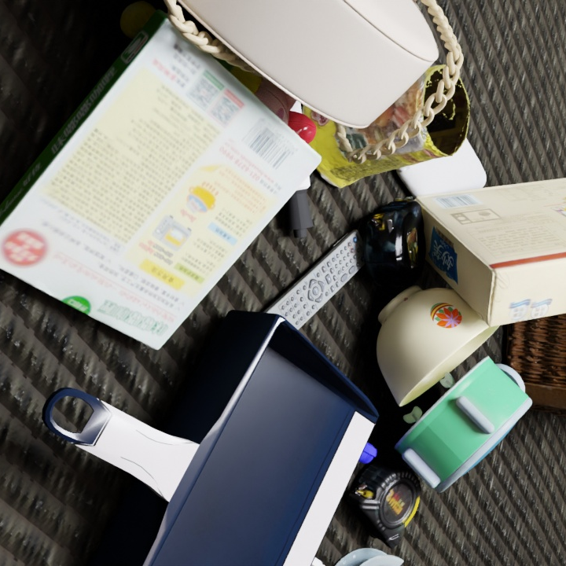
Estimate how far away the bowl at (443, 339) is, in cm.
64.6
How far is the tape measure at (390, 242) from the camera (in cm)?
63.6
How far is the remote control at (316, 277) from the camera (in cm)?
59.5
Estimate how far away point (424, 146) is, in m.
0.526
